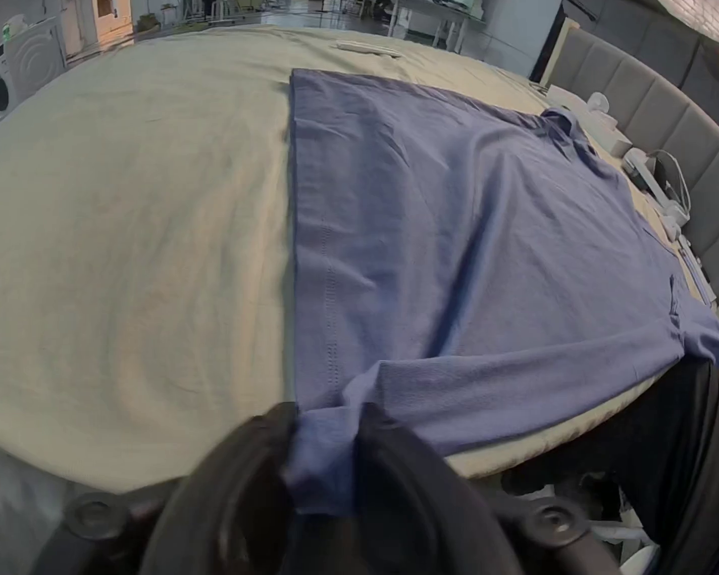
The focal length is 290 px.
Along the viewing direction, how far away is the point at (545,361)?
5.6 inches
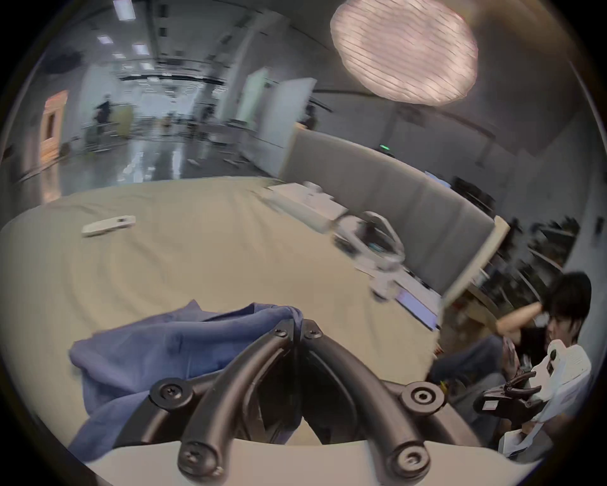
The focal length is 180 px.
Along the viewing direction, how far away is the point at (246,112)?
119.7 inches
